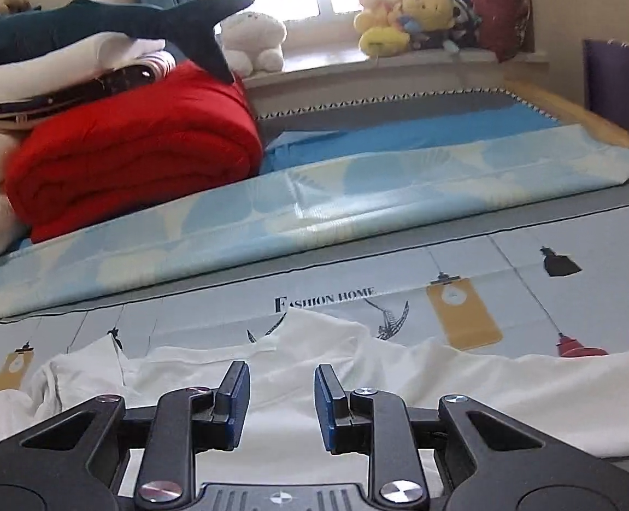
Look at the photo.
[request] Which object has the greater depth, the spot at pixel <173, 407> or the spot at pixel <37, 133>?
[reply] The spot at pixel <37, 133>
[request] Would you say the spot at pixel <509, 157> lies more than 170 cm from where the camera is? (yes/no)
[reply] No
[request] how far away is the spot at pixel <521, 406> from the camera in this shot
Report lengths in cm.
[reply] 32.0 cm
[request] How far into the scene is the spot at pixel <488, 95>, counting from the camera? Report lengths in cm.
[reply] 112.0 cm
